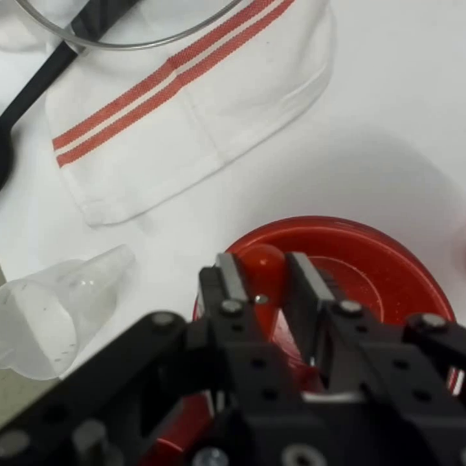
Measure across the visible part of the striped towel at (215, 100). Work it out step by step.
True size ≈ 24.0 cm
Opposite edges: (55, 152), (332, 64)
Apparent size = √((332 − 55)² + (152 − 64)²) = 291 px
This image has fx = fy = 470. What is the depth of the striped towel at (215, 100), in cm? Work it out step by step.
Distance = focal length × true size / apparent size = 470 × 24.0 / 291 = 38.8 cm
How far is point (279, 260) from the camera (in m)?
0.16
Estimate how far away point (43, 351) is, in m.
0.39
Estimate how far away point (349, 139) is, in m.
0.34
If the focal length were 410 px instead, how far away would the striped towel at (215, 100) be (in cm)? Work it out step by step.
Distance = focal length × true size / apparent size = 410 × 24.0 / 291 = 33.8 cm
